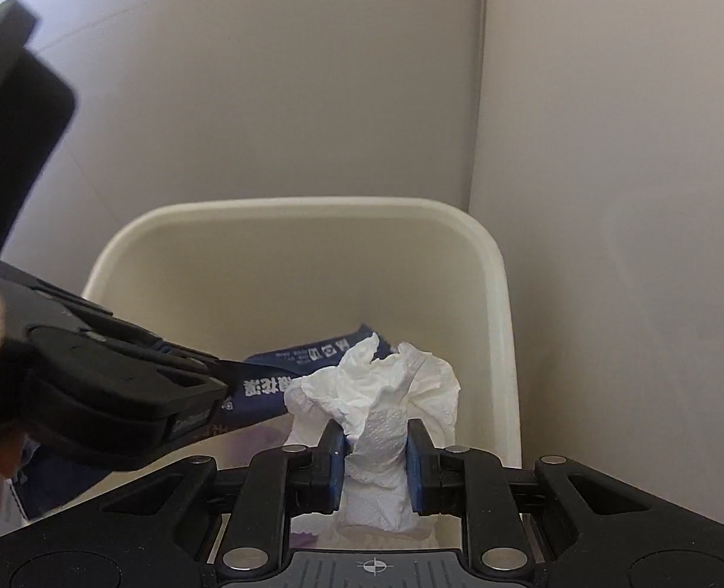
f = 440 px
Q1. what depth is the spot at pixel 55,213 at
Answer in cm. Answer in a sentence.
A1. The distance from the camera to the spot at pixel 55,213 is 53.0 cm.

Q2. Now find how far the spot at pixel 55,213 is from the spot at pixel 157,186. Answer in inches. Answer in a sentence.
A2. From the spot at pixel 157,186 to the spot at pixel 55,213 it is 7.1 in.

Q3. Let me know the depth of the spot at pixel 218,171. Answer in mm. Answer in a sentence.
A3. Relative to the camera, the spot at pixel 218,171 sits at a depth of 531 mm.

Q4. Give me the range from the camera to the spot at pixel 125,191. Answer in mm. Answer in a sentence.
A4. From where the picture was taken, the spot at pixel 125,191 is about 528 mm away.

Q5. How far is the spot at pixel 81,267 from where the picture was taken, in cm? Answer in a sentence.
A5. The distance from the camera to the spot at pixel 81,267 is 61.9 cm.

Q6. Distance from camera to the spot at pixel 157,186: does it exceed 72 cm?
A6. nope

